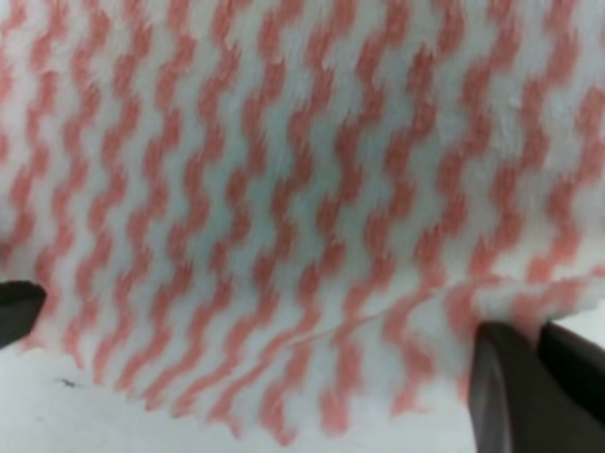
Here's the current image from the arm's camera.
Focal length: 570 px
[request] distance from camera to point column 66, row 24? Answer in a sentence.
[reply] Seen from the camera, point column 66, row 24 lies at a depth of 6.9 inches.
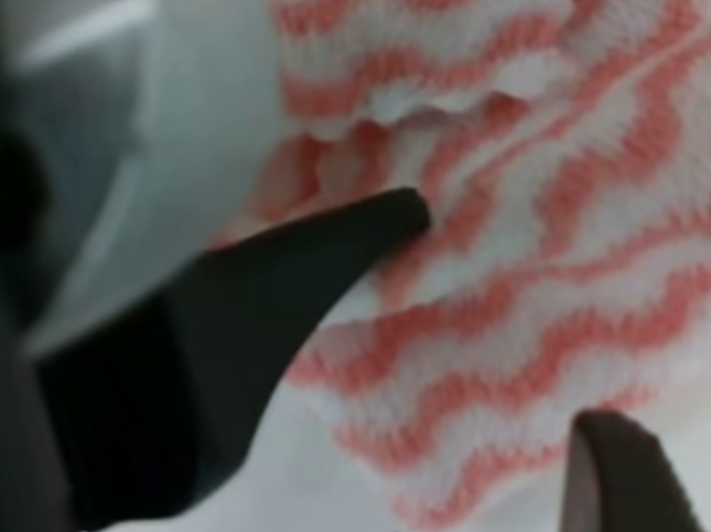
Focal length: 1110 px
[request] distance from camera to point column 510, row 6? Answer in a sentence.
[reply] Seen from the camera, point column 510, row 6 lies at a depth of 6.8 inches.
